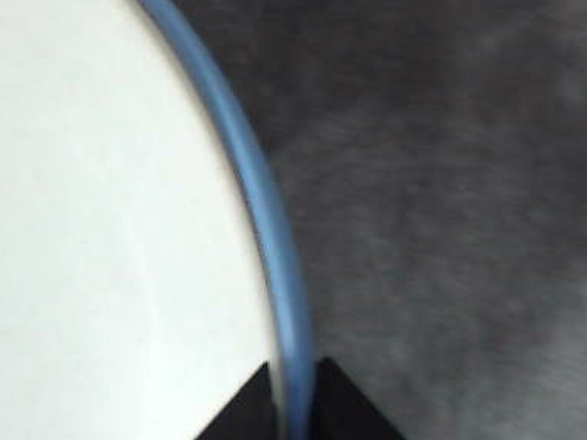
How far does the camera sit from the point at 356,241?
0.196 metres

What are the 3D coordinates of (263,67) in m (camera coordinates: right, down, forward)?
(-0.009, -0.046, 0.209)

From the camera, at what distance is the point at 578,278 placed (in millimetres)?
167

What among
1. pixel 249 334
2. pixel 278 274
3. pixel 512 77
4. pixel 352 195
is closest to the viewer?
pixel 278 274

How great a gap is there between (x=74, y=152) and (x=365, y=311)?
0.089 m

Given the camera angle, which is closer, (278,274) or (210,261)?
(278,274)

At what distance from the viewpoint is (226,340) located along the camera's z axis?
15.3cm

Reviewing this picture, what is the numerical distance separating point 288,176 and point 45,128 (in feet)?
0.234

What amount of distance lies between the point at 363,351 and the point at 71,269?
8.2 centimetres

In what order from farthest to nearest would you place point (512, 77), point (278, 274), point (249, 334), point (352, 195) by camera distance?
point (352, 195) → point (512, 77) → point (249, 334) → point (278, 274)

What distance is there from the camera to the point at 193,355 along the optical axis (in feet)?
0.518

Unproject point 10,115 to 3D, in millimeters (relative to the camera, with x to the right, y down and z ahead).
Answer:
(-68, -25, 167)

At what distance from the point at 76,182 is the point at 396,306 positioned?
89 millimetres

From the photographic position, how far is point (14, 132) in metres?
0.168

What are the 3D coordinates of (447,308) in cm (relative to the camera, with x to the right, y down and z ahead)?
(4.0, 2.3, 18.3)

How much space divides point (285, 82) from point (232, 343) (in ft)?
0.286

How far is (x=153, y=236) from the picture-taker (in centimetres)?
15.7

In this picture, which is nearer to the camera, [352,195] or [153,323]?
[153,323]

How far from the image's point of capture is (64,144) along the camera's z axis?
16.2 centimetres

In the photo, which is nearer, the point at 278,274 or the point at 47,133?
the point at 278,274

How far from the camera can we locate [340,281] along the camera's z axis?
7.83 inches

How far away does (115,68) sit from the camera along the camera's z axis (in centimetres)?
14.9

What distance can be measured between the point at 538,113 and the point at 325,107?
5.9 cm
